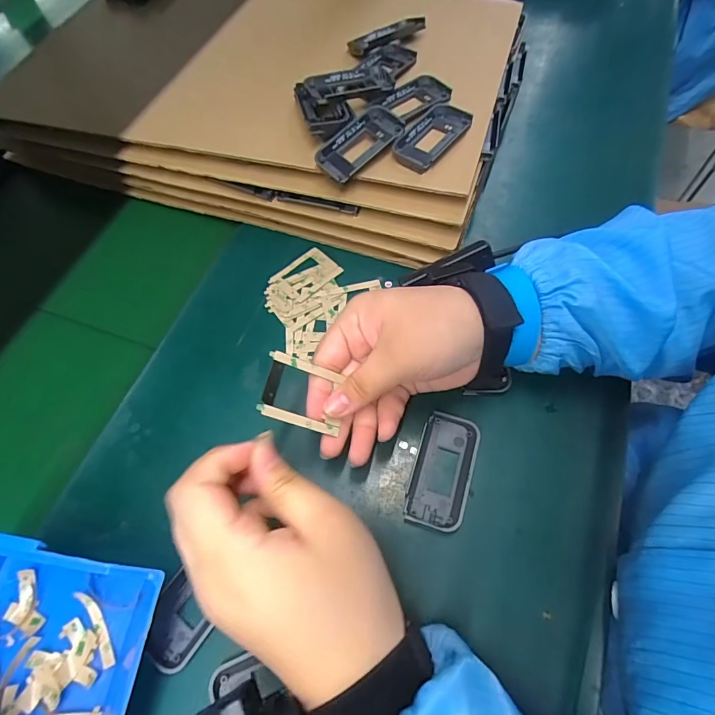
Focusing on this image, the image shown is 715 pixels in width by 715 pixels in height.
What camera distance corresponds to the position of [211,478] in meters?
0.197

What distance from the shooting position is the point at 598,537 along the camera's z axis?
26.6 centimetres

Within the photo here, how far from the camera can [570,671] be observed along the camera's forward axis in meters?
0.241

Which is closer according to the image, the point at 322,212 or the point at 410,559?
the point at 410,559

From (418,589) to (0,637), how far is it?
25.3 centimetres

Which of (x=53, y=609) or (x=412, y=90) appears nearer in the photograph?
(x=53, y=609)

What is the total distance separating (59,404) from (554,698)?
400 mm

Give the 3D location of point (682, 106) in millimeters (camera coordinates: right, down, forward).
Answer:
(613, -473, 800)

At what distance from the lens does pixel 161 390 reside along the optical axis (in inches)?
12.95

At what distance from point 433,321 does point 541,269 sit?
0.259ft

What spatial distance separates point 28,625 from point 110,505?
0.075m

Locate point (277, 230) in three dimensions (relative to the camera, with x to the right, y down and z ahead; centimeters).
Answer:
(-7.4, -11.9, 39.7)

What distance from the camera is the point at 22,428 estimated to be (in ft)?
1.107

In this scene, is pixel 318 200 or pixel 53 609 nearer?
pixel 53 609

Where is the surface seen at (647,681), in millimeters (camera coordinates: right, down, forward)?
(127, 142, 186)

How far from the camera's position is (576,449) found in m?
0.295

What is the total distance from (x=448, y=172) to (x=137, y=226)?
0.322 m

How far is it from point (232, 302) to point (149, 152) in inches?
6.60

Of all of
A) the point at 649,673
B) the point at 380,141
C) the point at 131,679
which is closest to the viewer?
the point at 649,673

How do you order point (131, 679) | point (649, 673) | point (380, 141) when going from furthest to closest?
point (380, 141)
point (131, 679)
point (649, 673)

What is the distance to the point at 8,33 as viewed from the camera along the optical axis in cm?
72.5

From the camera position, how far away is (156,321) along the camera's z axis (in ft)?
1.261

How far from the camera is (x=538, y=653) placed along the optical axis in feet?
0.807
